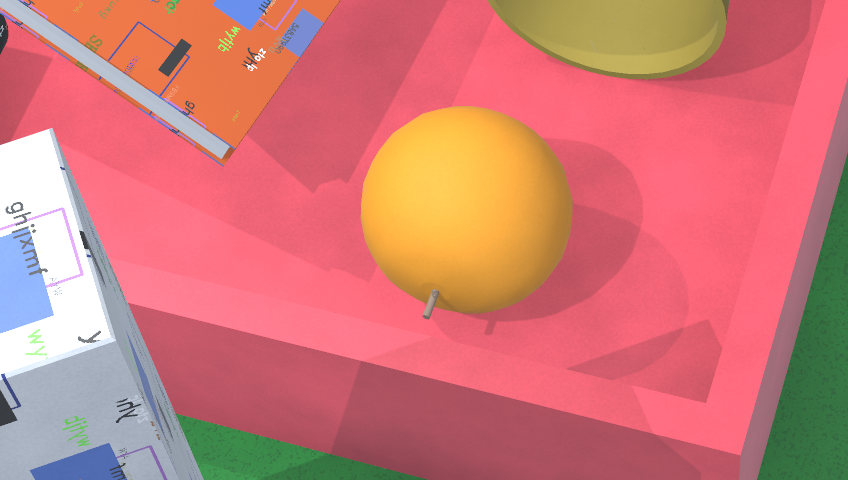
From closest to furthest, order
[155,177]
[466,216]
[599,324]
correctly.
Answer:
[466,216] → [599,324] → [155,177]

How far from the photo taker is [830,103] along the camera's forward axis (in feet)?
2.230

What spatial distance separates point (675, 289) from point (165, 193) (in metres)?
0.188

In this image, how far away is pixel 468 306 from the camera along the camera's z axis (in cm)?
70.5

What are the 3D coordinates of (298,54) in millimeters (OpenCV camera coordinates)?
(-43, -64, 730)

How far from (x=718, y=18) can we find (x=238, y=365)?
8.08 inches

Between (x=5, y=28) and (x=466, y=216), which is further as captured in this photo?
(x=5, y=28)

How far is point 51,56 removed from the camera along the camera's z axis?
32.05 inches

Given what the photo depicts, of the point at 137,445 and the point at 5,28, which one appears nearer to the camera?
the point at 137,445

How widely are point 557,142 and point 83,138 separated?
0.176 m

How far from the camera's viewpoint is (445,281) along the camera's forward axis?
2.275 ft

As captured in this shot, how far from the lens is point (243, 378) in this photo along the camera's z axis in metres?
0.686

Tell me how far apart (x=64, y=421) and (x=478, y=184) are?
259 millimetres

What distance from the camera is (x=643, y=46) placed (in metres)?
0.780

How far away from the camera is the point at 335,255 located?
75.3 cm

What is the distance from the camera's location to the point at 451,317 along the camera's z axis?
735 millimetres

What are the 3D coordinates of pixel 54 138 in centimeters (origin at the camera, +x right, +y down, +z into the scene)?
(-7.9, -2.2, 45.5)

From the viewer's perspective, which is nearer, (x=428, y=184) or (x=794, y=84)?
(x=428, y=184)

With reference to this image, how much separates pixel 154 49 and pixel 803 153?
0.216 metres

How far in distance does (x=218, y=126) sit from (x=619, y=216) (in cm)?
14.7

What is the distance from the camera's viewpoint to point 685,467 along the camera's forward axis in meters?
0.636

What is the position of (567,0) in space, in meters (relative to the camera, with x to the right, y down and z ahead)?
(0.053, -0.089, 0.789)

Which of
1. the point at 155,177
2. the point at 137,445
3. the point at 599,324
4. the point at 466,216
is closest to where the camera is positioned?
the point at 137,445
